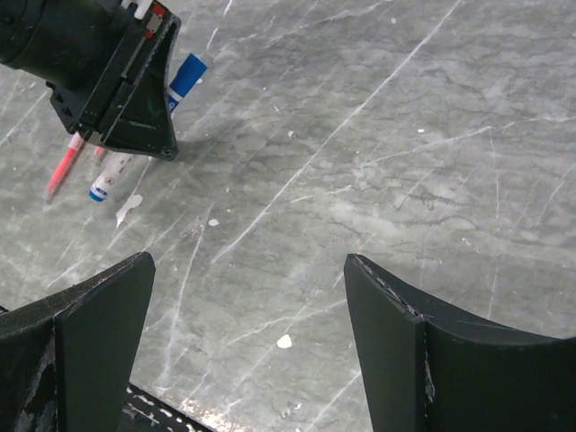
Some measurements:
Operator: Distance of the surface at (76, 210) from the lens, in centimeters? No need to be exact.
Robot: Roughly 34 cm.
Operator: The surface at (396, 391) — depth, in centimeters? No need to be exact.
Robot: Approximately 9 cm.
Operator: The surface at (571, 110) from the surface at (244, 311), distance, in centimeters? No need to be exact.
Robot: Around 27 cm.
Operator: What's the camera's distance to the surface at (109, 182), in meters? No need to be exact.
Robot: I'd estimate 0.32 m.
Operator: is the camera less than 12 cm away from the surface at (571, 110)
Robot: nope
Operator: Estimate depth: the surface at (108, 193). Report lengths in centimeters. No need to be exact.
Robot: About 33 cm.
